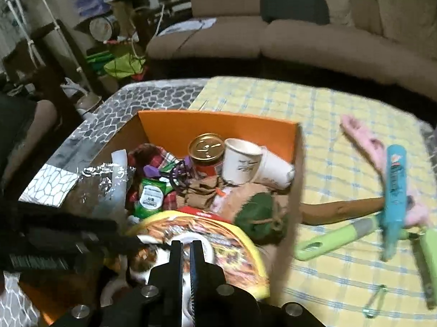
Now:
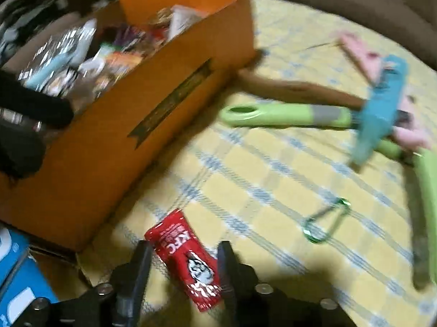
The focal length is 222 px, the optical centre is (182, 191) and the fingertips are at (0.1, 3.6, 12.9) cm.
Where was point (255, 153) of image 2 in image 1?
[328, 278]
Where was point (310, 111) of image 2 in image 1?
[354, 231]
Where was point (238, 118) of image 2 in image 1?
[311, 254]
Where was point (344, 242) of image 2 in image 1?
[387, 309]
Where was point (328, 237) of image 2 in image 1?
[378, 311]
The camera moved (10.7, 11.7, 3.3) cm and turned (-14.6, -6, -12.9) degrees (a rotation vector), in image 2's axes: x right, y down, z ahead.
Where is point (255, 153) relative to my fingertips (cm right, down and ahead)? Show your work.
Match in image 1: (328, 278)
Lens distortion: too large to triangulate
Estimated depth ≈ 17.5 cm
Right of the camera ≈ 6.1 cm
Down from the camera ≈ -3.2 cm
Offset = (right, down, depth) - fingertips = (6.1, -3.2, 17.5) - (0.1, 3.6, 12.9) = (6.0, -6.8, 4.6) cm
Between the fingers? no
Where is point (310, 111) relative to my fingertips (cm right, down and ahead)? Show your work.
Match in image 1: (354, 231)
Lens distortion: too large to triangulate
Estimated depth ≈ 16.4 cm
Right of the camera ≈ 11.3 cm
Down from the camera ≈ -7.0 cm
Offset = (right, down, depth) - fingertips = (11.3, -7.0, 16.4) - (0.1, 3.6, 12.9) = (11.2, -10.6, 3.5) cm
Between the fingers? no
